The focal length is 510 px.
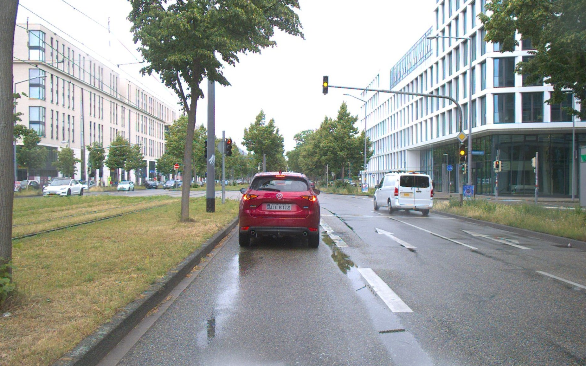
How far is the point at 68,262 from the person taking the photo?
8247mm

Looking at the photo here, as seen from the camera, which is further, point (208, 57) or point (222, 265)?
point (208, 57)

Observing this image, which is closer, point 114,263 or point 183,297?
point 183,297

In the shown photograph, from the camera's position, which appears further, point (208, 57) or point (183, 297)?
point (208, 57)

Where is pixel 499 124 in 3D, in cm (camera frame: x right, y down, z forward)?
(2059, -556, 5087)

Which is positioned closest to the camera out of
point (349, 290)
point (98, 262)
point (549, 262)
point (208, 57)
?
point (349, 290)

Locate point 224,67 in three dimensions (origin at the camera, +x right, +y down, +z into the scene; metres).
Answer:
(-2.33, -3.76, 17.52)

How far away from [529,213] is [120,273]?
15679 millimetres

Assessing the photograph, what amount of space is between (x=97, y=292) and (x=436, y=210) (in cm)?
1907

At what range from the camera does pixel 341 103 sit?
7025 centimetres

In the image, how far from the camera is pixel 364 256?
33.5 feet

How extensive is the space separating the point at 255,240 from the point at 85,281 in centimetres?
462

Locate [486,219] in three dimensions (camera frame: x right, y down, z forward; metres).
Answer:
(7.39, 1.33, 19.45)

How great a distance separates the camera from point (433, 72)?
69.7 metres

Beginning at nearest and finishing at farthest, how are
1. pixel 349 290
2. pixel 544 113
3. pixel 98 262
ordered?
pixel 349 290
pixel 98 262
pixel 544 113

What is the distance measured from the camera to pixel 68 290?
634 centimetres

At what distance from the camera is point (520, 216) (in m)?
17.5

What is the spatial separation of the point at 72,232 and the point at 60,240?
1527mm

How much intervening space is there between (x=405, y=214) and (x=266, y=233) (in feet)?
41.9

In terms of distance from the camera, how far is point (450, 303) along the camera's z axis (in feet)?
21.2

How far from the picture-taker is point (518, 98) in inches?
1989

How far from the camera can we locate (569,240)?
1354 centimetres

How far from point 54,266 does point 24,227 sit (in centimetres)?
742
